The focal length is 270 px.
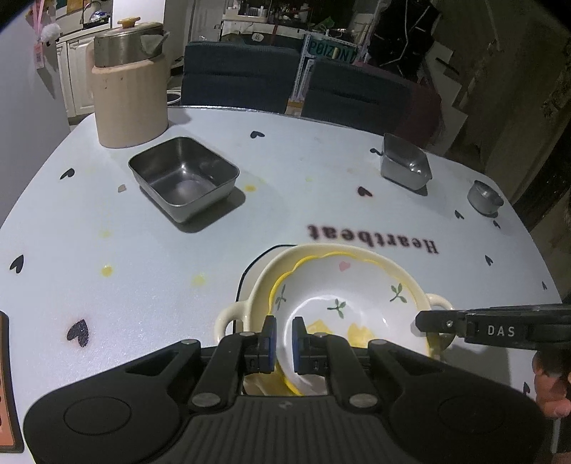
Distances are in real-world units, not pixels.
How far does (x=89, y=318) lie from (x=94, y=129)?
435 millimetres

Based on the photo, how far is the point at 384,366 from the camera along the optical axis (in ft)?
0.255

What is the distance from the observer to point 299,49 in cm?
146.4

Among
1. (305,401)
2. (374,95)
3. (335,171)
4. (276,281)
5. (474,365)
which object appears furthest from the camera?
(374,95)

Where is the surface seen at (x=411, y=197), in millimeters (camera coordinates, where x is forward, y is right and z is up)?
(457, 243, 123)

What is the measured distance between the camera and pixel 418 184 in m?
0.447

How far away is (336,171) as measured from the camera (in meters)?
0.448

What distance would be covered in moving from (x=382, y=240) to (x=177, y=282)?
0.917 feet

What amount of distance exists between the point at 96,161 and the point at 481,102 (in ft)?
9.369

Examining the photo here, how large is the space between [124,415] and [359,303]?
0.218 meters

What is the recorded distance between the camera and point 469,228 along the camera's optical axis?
0.452 metres

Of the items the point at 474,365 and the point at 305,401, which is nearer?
the point at 305,401

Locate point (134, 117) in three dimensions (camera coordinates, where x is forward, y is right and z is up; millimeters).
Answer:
(344, -251, 239)

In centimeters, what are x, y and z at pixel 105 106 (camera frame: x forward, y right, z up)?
(30.6, -29.4, 25.5)

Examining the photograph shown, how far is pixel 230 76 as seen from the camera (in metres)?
0.721

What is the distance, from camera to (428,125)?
1.783 meters

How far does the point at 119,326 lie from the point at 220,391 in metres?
0.215

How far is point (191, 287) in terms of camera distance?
0.265 m

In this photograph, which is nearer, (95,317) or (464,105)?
(95,317)

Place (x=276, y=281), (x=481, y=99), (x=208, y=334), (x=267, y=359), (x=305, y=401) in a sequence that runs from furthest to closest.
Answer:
(x=481, y=99), (x=208, y=334), (x=276, y=281), (x=267, y=359), (x=305, y=401)

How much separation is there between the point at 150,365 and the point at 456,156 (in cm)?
306.6

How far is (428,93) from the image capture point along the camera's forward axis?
4.913 ft

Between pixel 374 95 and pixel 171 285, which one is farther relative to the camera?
pixel 374 95
